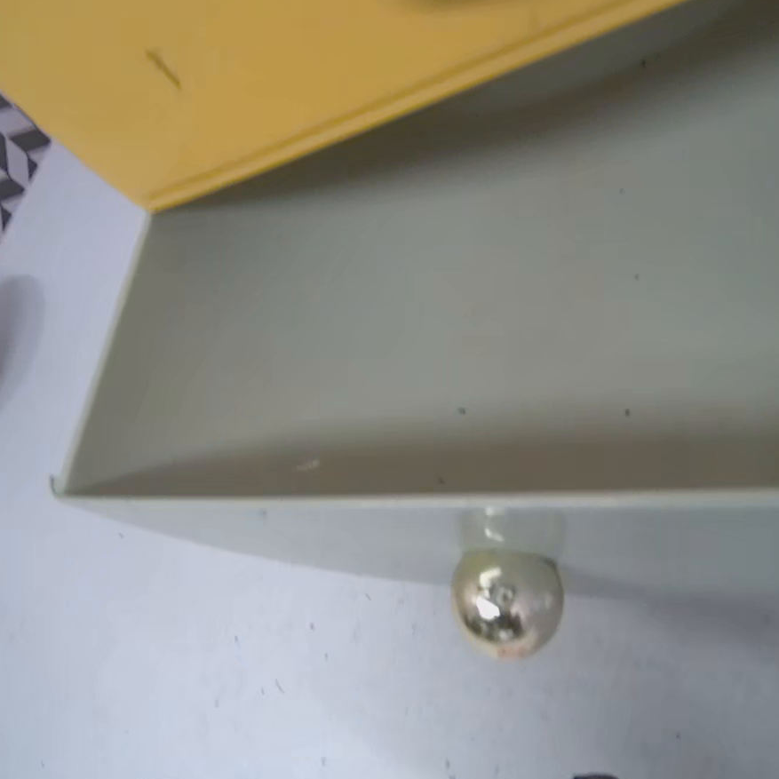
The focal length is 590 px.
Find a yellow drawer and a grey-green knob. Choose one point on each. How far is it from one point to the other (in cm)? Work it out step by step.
Yellow drawer: at (194, 35), depth ≈ 11.8 cm
Grey-green knob: at (507, 586), depth ≈ 10.7 cm
Difference in the image plane ≈ 11.6 cm
Depth difference = 11.8 − 10.7 = 1.1 cm
Total distance = √(difference in the image plane² + depth difference²) = √(11.6² + 1.1²) = 11.7 cm
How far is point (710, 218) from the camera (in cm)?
12.9
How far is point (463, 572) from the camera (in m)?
0.112
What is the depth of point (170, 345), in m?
0.159
